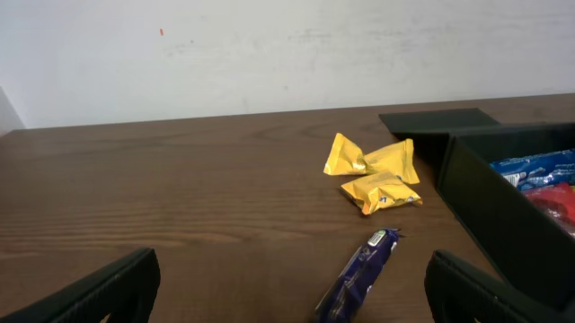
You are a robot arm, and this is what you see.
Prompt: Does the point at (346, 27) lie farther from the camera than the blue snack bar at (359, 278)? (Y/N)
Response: Y

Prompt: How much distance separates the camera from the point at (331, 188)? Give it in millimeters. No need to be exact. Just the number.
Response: 389

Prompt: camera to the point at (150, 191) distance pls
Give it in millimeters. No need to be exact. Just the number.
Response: 405

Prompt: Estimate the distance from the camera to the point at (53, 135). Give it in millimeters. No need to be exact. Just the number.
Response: 585

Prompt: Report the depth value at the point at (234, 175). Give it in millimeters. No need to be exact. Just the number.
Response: 428

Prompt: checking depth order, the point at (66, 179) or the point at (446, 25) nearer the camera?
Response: point at (66, 179)

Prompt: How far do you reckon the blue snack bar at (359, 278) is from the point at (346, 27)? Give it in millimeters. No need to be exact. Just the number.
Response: 464

